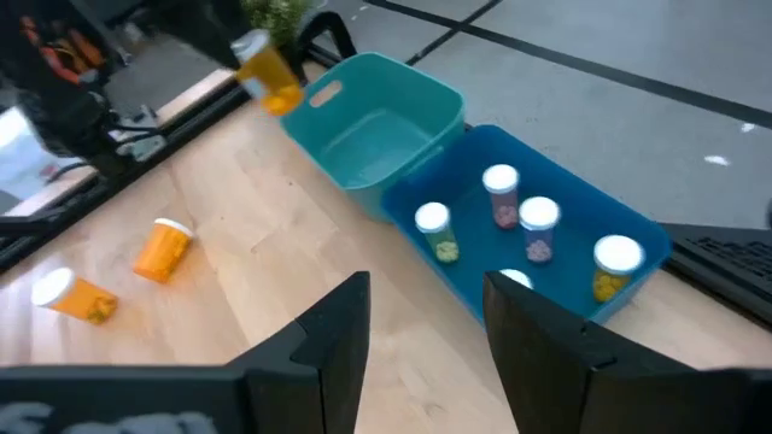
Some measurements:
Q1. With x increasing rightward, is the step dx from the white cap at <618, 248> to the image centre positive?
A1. no

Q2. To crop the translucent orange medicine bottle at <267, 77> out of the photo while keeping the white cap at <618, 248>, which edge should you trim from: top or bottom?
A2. top

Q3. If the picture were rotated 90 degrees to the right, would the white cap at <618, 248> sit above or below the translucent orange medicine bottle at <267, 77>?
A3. below

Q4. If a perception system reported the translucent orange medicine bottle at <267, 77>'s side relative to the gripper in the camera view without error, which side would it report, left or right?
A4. left

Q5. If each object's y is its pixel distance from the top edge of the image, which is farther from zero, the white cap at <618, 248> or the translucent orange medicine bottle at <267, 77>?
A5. the white cap

